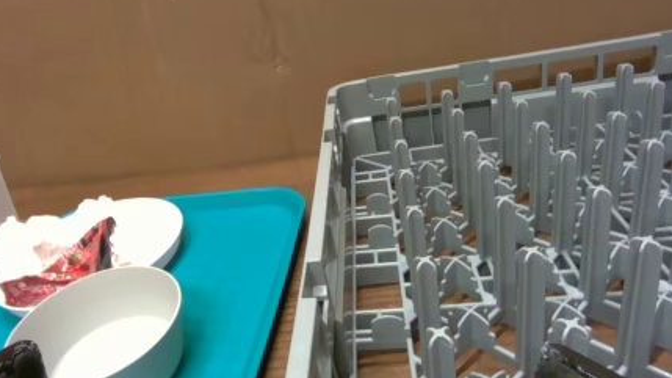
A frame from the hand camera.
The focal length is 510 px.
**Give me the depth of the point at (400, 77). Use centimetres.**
Roughly 53.8 centimetres.

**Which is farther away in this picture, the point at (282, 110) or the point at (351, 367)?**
The point at (282, 110).

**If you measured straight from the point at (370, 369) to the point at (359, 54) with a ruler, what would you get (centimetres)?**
Roughly 36.7 centimetres.

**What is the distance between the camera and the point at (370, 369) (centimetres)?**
Roughly 33.0 centimetres.

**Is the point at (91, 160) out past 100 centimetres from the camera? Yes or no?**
No.

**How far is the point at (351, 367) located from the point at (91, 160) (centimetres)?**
Roughly 53.4 centimetres.

